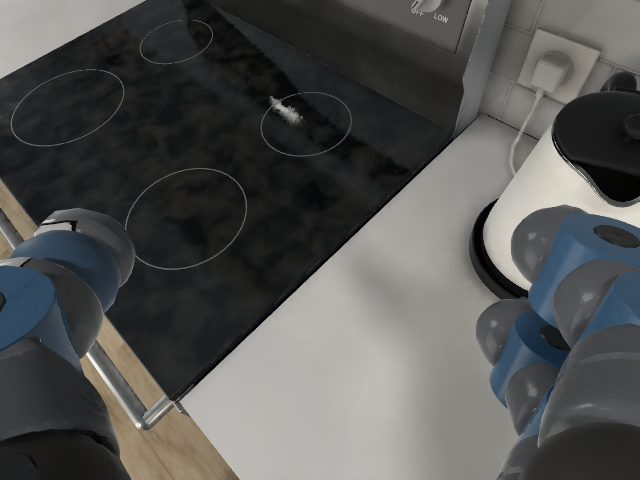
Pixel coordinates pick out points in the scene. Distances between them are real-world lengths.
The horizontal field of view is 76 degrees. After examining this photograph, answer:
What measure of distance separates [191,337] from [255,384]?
4.10 inches

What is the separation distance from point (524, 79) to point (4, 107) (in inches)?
37.35

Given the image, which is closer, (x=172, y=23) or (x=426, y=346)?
(x=426, y=346)

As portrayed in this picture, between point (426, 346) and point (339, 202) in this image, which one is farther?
point (339, 202)

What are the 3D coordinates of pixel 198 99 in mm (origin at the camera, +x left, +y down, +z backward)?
(229, -265, -770)

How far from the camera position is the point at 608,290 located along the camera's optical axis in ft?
0.248

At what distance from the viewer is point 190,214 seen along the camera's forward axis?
627 mm

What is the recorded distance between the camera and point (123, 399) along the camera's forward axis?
58.3 cm

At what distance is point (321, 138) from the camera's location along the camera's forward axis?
0.688 metres

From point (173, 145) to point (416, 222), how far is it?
0.435 meters

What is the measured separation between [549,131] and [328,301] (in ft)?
1.038

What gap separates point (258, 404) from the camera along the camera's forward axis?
1.573ft

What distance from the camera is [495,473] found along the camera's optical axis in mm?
423

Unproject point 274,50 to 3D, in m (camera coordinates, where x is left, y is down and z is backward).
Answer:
(0.093, -0.386, -0.831)

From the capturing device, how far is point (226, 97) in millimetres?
766

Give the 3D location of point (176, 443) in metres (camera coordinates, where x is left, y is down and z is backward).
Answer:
(0.462, 0.655, -1.313)

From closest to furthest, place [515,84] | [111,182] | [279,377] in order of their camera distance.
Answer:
[279,377] → [515,84] → [111,182]

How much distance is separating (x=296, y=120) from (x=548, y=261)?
0.665m

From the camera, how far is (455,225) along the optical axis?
1.918 feet

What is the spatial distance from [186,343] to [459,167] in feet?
1.557

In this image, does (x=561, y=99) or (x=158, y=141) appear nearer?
(x=561, y=99)

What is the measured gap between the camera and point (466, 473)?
42.5 cm

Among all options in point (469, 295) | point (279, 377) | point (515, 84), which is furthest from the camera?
point (515, 84)
